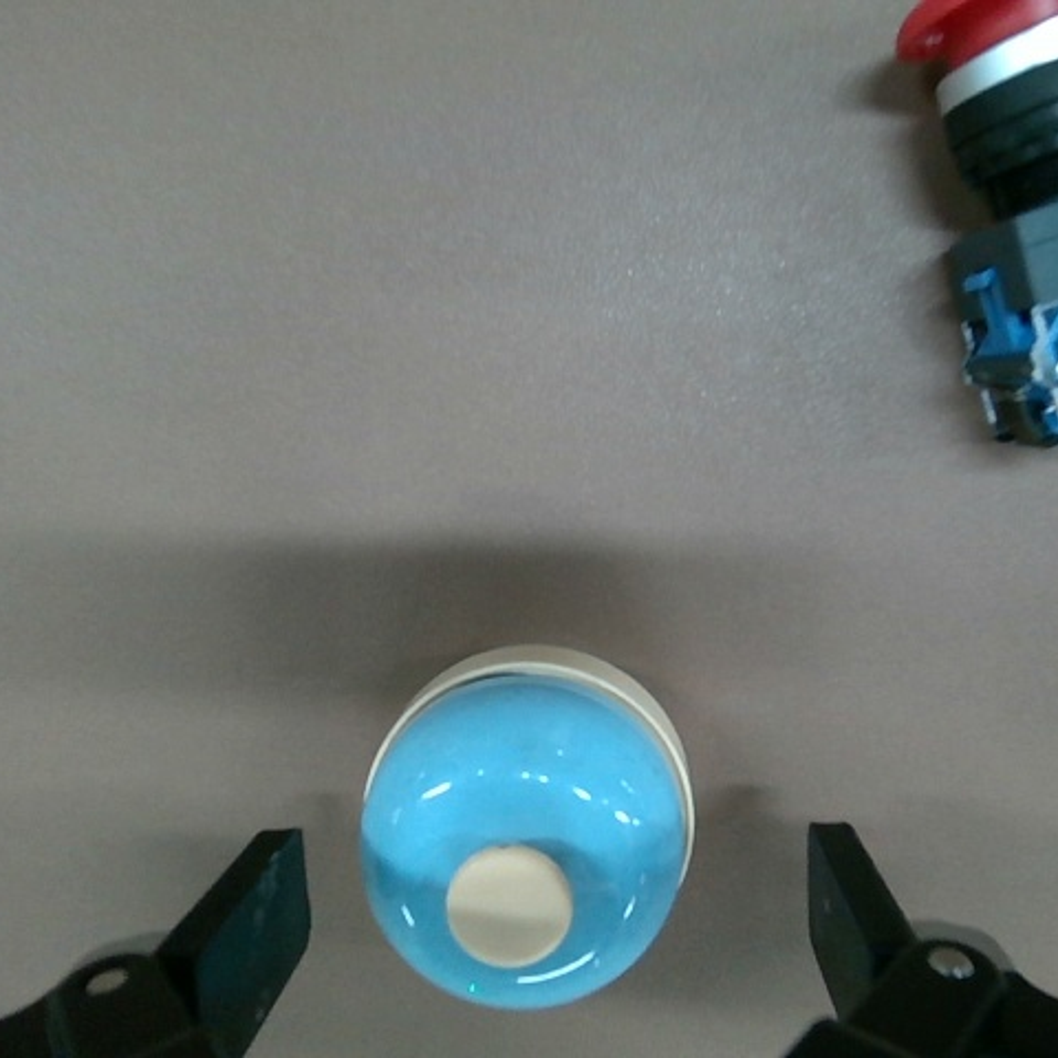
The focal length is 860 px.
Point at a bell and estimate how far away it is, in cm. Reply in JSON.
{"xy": [525, 849], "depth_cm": 13.3}
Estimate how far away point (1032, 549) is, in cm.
16.8
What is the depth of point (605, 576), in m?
0.169
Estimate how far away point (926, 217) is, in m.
0.161
